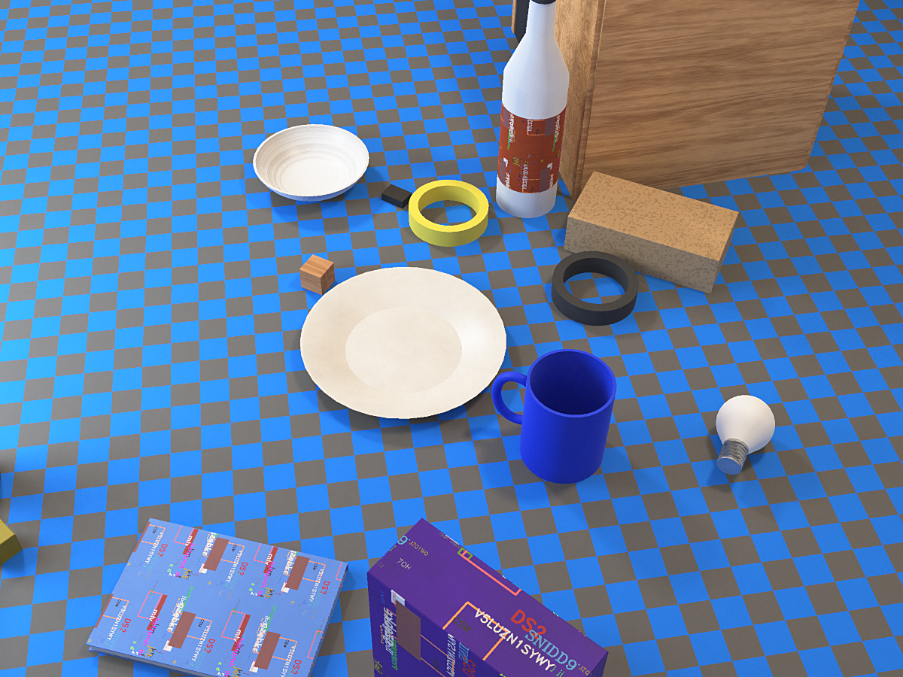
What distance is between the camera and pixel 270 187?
4.457 feet

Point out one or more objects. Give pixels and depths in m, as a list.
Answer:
- plate [402, 342]: 1.229 m

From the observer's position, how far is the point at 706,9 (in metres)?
1.235

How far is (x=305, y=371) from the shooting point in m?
1.203

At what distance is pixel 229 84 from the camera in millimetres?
1564

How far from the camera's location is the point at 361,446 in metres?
1.136

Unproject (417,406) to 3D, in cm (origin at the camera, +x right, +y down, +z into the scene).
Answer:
(-3.6, 7.1, 115.4)

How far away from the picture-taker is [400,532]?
106.6 cm

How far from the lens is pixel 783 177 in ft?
4.741

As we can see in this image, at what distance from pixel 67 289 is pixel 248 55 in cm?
51.1

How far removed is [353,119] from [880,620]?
919 millimetres

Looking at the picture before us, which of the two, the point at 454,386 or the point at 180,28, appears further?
the point at 180,28

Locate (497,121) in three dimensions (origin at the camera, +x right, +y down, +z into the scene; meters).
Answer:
(0.063, -0.299, 1.517)

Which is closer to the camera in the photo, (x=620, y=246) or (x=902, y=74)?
(x=620, y=246)

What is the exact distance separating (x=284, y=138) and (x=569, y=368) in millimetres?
555

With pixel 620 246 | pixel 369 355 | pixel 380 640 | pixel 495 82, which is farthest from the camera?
pixel 495 82

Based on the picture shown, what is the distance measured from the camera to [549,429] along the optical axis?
1.052 metres

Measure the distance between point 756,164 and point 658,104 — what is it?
193 mm
